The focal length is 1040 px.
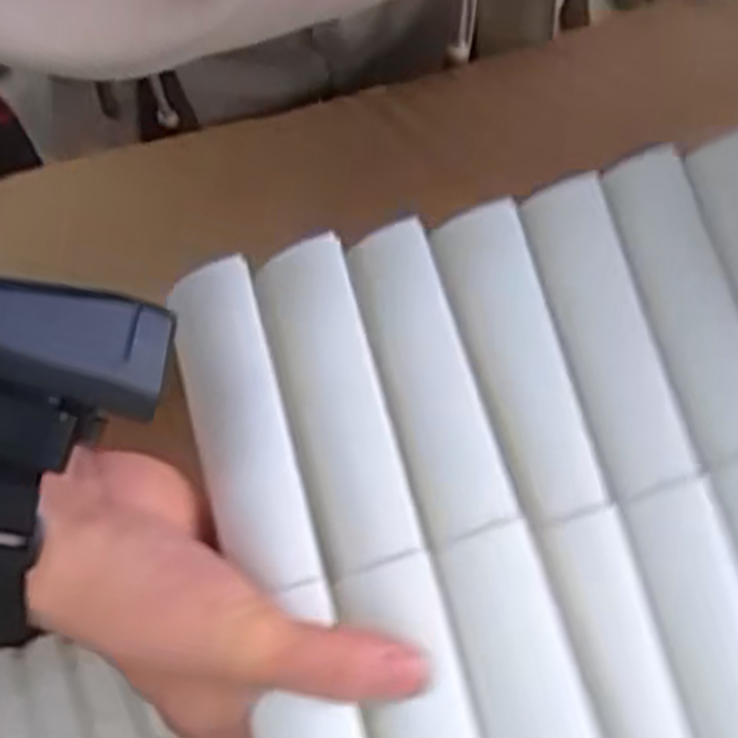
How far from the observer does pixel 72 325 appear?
10.31 inches

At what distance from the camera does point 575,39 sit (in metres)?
0.591

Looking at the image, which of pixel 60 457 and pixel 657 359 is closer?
pixel 60 457

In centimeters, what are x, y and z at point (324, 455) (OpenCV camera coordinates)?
(-1.4, 2.6, 31.5)

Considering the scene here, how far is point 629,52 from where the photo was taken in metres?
0.588

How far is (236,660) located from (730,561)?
0.148 m

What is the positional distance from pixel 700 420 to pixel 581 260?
6.3 centimetres

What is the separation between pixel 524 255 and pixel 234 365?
0.321 ft

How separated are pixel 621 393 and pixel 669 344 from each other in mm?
22

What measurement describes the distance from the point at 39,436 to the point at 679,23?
458 millimetres

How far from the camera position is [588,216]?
1.102 ft

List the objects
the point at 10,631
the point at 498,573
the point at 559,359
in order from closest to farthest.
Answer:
the point at 498,573 → the point at 559,359 → the point at 10,631

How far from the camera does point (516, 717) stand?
0.921ft

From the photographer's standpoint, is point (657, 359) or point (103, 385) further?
point (657, 359)

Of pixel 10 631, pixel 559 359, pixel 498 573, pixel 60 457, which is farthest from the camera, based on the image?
pixel 10 631

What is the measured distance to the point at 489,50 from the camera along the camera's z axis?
0.585 meters

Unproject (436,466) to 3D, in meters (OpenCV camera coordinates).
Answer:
(0.020, 0.029, 0.309)

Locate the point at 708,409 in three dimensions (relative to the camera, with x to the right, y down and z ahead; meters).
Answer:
(0.105, 0.012, 0.320)

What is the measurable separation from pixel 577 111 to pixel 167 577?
16.14 inches

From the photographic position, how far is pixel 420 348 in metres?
0.322

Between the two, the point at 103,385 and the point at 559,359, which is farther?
the point at 559,359

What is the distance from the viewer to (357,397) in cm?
31.6

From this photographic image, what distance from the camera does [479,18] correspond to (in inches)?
22.56
